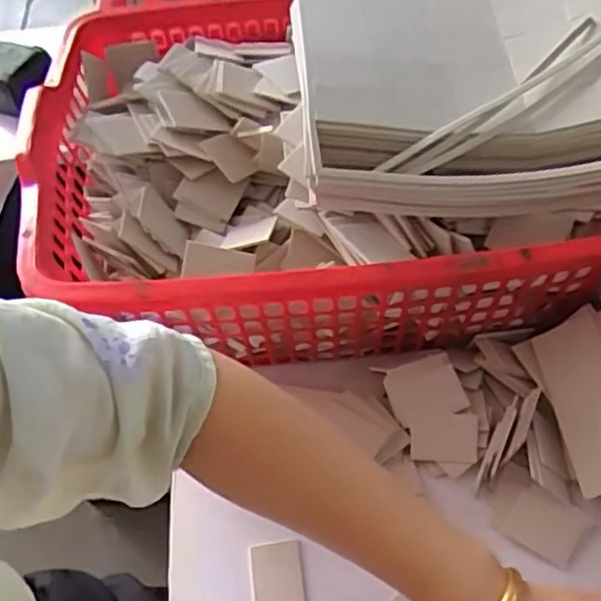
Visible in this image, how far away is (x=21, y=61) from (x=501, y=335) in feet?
3.943

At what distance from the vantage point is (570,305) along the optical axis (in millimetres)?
537

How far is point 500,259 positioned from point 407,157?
98mm

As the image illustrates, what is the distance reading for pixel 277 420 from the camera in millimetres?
363

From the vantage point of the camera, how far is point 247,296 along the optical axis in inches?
17.98

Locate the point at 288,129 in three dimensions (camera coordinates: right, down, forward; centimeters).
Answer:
(-0.7, -12.8, 52.7)

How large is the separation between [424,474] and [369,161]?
249 mm

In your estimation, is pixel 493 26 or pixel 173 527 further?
pixel 493 26

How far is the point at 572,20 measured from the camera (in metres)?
0.522

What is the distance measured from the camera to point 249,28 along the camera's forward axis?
676 millimetres

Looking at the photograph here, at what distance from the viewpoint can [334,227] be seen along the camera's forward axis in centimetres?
52.4

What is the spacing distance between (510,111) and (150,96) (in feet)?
0.990

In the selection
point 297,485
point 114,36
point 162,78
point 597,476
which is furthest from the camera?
point 114,36

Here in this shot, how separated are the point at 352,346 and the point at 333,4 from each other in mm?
280

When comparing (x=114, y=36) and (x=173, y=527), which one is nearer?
(x=173, y=527)

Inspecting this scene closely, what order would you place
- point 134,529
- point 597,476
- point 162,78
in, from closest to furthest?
1. point 597,476
2. point 162,78
3. point 134,529

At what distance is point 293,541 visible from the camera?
19.71 inches

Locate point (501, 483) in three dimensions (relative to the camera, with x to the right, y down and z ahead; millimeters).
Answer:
(161, 146, 507)

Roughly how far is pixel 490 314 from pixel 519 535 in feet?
0.578

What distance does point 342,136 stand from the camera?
481 mm

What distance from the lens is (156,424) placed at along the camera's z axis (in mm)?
339

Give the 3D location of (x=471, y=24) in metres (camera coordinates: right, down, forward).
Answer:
(0.139, -0.220, 0.552)

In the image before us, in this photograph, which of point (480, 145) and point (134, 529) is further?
point (134, 529)
